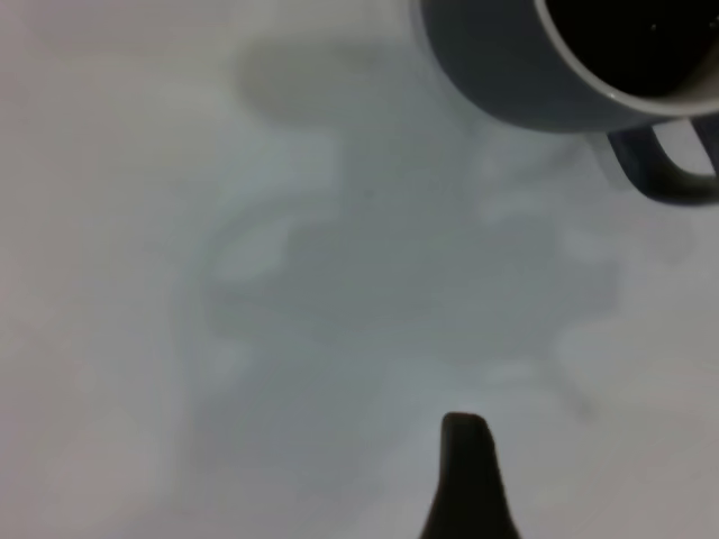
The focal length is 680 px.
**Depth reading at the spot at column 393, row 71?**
roughly 31.7 cm

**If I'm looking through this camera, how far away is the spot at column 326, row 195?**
roughly 32.4 cm

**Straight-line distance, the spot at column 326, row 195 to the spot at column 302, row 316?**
roughly 6.0 cm

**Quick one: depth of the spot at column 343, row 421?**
roughly 35.4 cm

